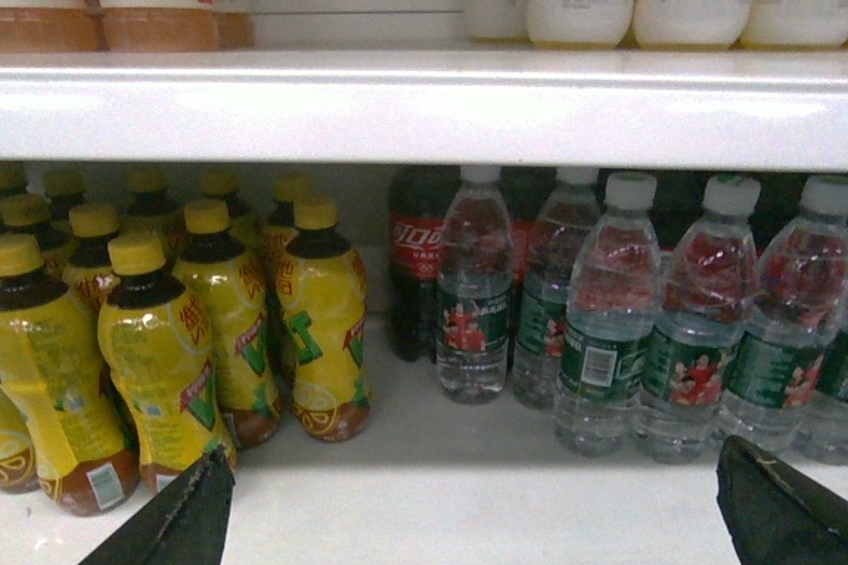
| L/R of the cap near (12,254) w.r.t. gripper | left |
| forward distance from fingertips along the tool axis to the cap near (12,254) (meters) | 0.250 |
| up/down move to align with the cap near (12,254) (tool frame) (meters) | down: 0.061 |
